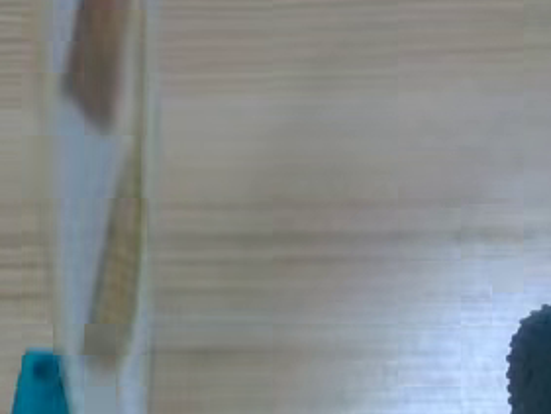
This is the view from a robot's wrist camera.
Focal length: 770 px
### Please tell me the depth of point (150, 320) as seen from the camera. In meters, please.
0.233 m

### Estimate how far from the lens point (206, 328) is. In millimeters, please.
231 mm

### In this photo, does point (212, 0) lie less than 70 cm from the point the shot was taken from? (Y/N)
Y

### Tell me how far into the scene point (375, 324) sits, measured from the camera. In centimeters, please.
23.5 cm

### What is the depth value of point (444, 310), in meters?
0.241 m

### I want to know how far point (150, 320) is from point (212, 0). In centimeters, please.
14.6 cm

